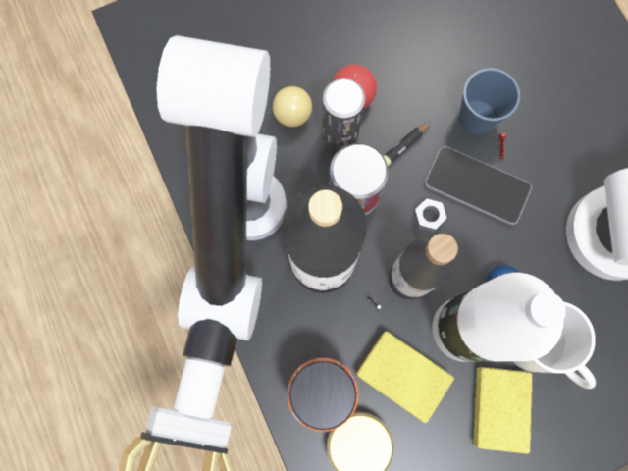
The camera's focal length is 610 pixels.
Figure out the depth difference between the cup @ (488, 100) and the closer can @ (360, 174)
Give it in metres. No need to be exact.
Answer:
0.12
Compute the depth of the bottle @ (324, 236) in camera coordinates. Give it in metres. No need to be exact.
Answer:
0.58
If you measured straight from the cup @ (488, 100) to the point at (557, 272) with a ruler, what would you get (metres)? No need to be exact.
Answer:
0.27
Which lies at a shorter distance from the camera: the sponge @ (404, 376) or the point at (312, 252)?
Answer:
point at (312, 252)
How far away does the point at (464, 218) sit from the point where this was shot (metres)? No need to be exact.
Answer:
0.87
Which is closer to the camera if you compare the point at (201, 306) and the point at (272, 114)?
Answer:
point at (201, 306)
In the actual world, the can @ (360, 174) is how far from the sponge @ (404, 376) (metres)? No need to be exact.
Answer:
0.27
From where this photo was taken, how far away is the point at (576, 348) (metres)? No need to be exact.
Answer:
0.79
